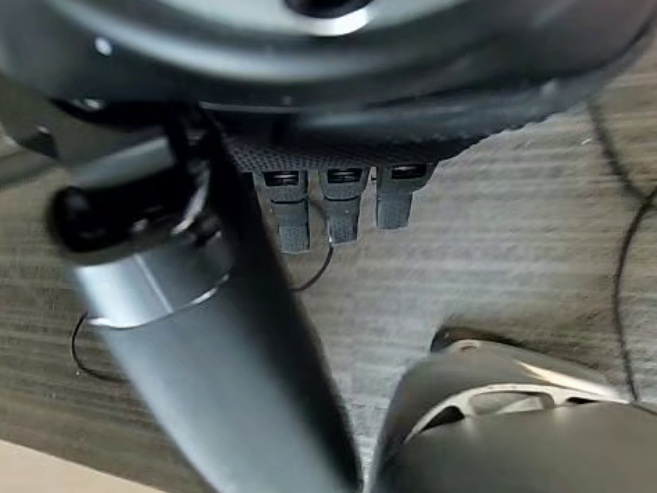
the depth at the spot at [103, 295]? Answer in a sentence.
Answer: The spot at [103, 295] sits about 6.1 cm away.
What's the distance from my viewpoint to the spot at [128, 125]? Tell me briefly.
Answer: 6.1 cm.
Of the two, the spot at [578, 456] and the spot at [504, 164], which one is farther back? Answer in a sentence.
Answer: The spot at [504, 164] is deeper.
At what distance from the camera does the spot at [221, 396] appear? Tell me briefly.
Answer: Depth: 7.8 cm.
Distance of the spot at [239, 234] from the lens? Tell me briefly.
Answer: About 7.1 cm.
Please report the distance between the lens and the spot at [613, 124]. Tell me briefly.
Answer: 57.2 cm or so.
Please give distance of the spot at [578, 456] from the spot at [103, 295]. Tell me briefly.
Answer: Around 18.3 cm.
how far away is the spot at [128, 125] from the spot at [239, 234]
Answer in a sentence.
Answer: That's roughly 2.3 cm.
